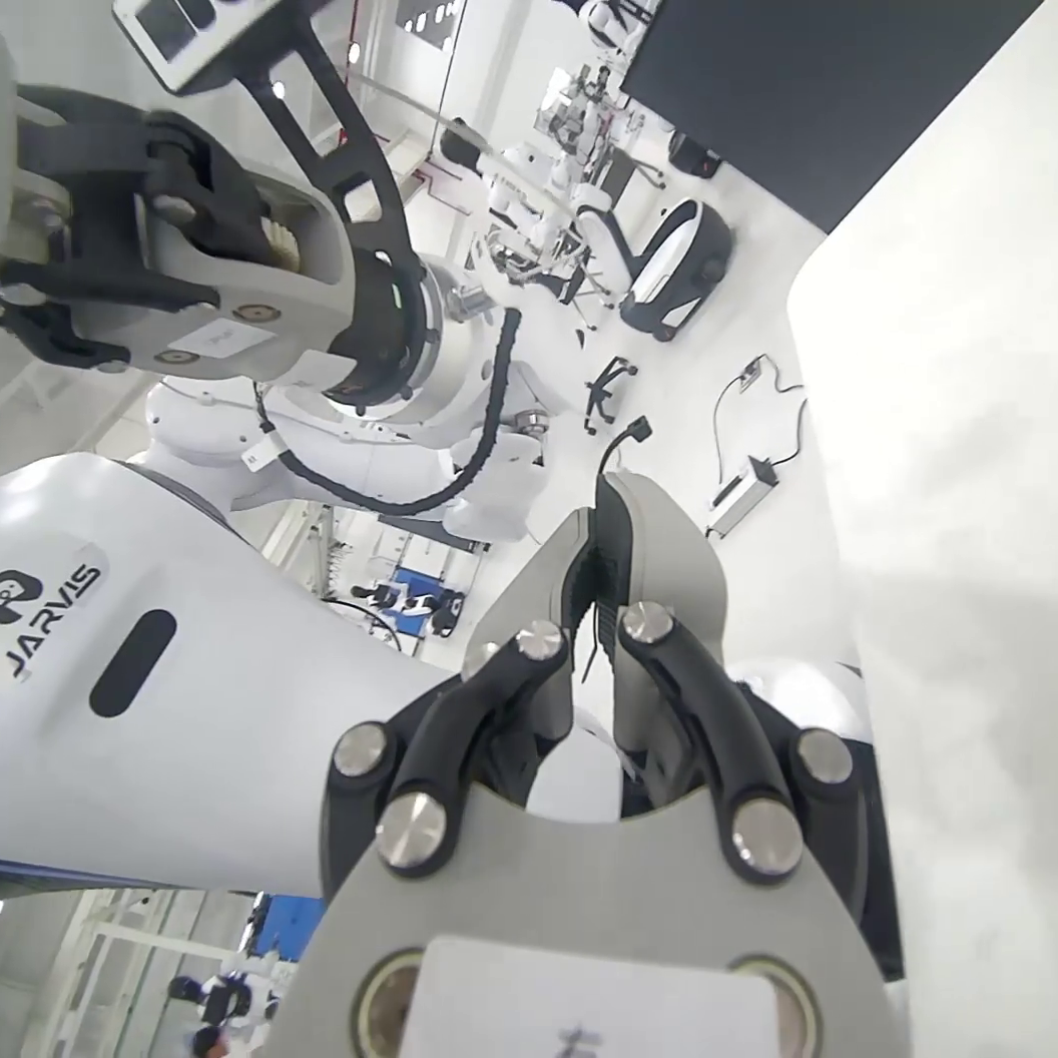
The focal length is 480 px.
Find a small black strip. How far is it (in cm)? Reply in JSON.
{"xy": [151, 633], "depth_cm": 29.2}
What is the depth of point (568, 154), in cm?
198.8
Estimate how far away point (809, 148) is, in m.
1.24
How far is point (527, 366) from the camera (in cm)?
23.6
